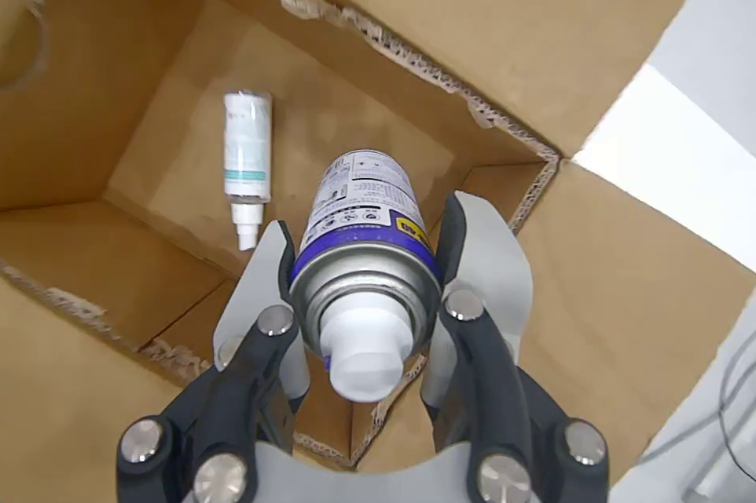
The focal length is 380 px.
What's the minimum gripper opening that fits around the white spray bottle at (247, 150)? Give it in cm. Close to 3.8 cm.
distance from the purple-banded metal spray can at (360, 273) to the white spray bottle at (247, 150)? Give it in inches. Somewhere around 10.0 in.
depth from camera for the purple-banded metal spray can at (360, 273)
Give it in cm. Somewhere near 9.5 cm.
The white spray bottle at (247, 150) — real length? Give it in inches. close to 5.4 in
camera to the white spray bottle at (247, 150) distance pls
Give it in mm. That's 315 mm.
